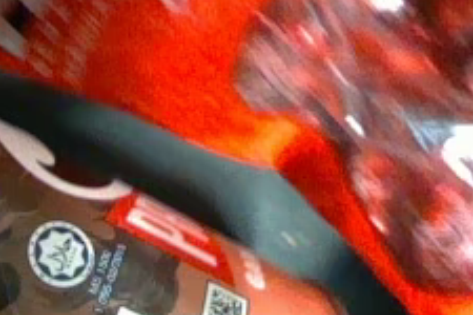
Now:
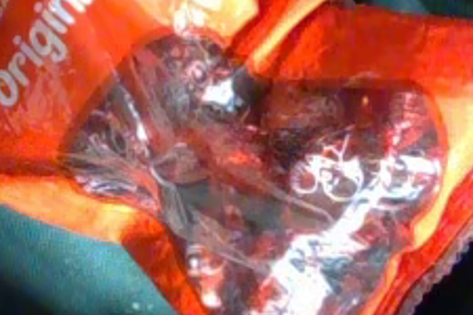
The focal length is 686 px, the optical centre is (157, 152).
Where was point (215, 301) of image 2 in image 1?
[385, 221]
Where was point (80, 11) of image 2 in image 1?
out of view
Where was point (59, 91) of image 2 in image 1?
out of view
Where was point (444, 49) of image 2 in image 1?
out of view
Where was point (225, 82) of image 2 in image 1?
out of view
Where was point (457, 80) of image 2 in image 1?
out of view
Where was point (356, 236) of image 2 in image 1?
out of view
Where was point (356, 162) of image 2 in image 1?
out of view
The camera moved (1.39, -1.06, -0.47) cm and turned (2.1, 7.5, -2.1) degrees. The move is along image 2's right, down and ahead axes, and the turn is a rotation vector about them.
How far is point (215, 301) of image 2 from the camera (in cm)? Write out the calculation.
Same point in image 1: (385, 221)
Lens distortion: small
With the camera's turn undone = (385, 221) rotated by (-2.1, -7.5, 2.1) degrees = (287, 250)
Disparity in x = 287 - 215 = 72 px
Pixels from centre = 287 - 157 = 130 px
Depth = (focal length · move right - pixels from centre · move ahead) / disparity = (686 · 1.39 - 130 · (-0.47)) / 72 = (953.54 - (-61.1)) / 72 = 1014.64 / 72 = 14.1 cm
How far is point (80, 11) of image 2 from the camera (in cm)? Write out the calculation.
Same point in image 1: out of view, so can't triangulate
Estimated depth ≈ 11.3 cm
